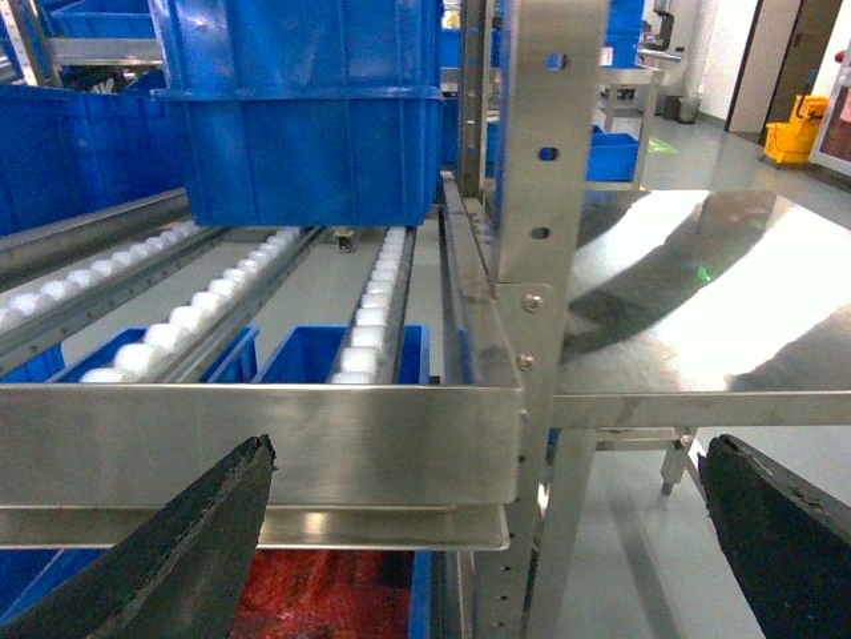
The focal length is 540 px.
Question: How far to go forward till I'm level with the upright post seen at (x=547, y=200)?
(A) 24 cm
(B) 16 cm
Answer: (A) 24 cm

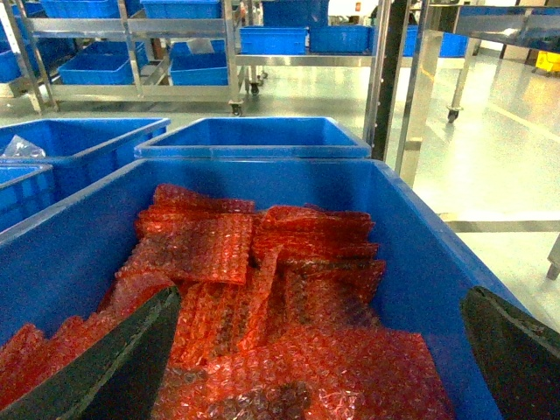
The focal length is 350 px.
Question: How far to go forward till I'm level with the red wrap seen at (x=227, y=253)?
(A) 80 cm
(B) 43 cm
(C) 23 cm
Answer: (C) 23 cm

